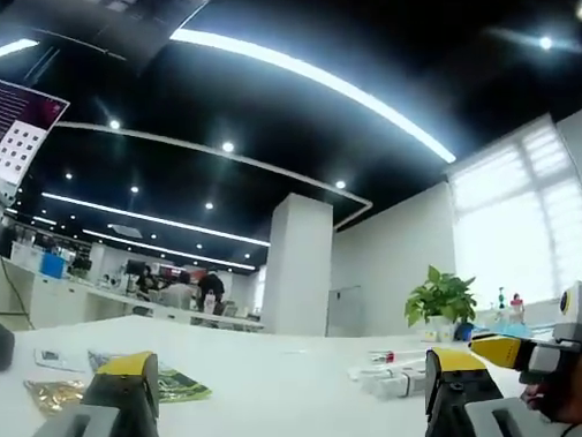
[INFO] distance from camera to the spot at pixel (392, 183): 3.16 meters
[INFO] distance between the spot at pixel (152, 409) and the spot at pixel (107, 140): 3.86 meters
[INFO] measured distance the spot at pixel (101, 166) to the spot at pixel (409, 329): 5.14 meters
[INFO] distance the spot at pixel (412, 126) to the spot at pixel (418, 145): 0.57 meters
